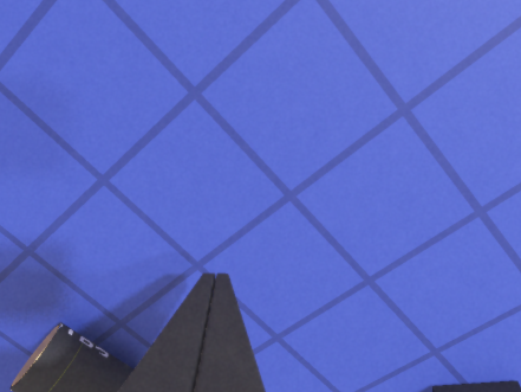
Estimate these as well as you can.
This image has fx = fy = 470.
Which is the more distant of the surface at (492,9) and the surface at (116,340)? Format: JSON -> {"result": "surface at (116,340)"}
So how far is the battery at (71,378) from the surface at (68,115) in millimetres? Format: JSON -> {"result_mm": 107}
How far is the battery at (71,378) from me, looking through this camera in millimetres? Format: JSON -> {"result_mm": 194}
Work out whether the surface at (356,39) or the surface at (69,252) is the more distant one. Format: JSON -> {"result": "surface at (69,252)"}
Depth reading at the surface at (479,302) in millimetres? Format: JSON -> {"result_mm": 194}
